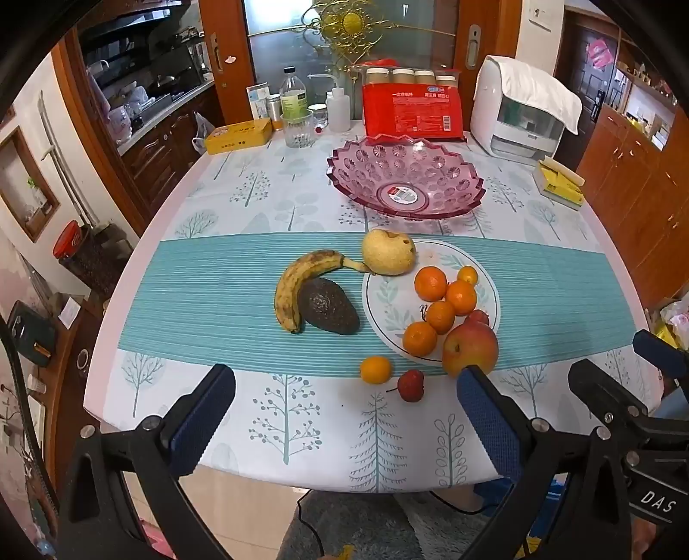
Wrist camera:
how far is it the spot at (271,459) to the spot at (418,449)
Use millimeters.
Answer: Measured in 3D, the distance from the spot at (271,459) to the spot at (418,449) is 164 mm.
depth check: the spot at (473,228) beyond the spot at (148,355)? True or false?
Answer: true
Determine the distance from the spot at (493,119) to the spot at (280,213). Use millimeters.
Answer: In the real scene, the spot at (493,119) and the spot at (280,213) are separated by 577 mm, point to point.
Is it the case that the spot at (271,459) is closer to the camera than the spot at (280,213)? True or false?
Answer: true
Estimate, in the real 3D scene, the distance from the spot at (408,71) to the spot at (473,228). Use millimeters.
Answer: The real-world distance between the spot at (408,71) and the spot at (473,228) is approximately 439 mm.
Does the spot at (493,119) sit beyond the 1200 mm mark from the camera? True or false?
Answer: false
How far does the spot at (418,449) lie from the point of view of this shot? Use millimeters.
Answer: From the lens, the spot at (418,449) is about 247 mm away.
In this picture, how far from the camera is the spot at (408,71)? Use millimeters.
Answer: The distance between the camera and the spot at (408,71) comes out to 469 mm.
